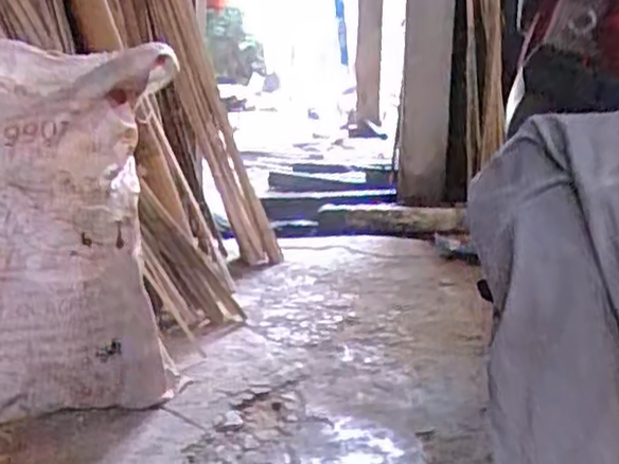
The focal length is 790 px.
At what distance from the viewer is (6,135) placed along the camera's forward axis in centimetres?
125.0

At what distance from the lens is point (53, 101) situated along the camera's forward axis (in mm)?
1358

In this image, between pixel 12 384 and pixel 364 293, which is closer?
pixel 12 384

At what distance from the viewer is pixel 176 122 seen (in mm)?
2358

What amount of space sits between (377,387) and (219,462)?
43.0 centimetres

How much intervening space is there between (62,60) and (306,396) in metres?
0.798

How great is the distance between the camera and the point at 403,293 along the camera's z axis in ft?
7.566

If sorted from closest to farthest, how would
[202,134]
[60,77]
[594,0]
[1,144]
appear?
1. [594,0]
2. [1,144]
3. [60,77]
4. [202,134]

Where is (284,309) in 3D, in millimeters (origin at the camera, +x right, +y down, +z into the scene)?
(-69, 214, 2176)

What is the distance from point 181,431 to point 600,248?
3.352 feet

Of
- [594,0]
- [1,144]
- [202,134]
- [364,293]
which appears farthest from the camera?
[202,134]

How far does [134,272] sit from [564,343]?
955 mm

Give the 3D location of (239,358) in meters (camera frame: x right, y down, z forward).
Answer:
(-0.160, 0.287, 1.789)

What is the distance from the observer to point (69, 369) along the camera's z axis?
1359 mm

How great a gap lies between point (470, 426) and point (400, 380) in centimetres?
28.3

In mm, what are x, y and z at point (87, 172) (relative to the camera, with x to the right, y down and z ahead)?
(-389, -105, 1373)

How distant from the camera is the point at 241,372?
1701 mm

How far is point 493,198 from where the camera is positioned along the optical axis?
0.652 meters

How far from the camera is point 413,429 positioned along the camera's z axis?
142.9 cm

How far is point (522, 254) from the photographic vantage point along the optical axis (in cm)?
61.1

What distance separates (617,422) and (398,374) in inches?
44.12

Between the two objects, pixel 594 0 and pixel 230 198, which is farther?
pixel 230 198

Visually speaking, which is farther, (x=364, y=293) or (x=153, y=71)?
(x=364, y=293)
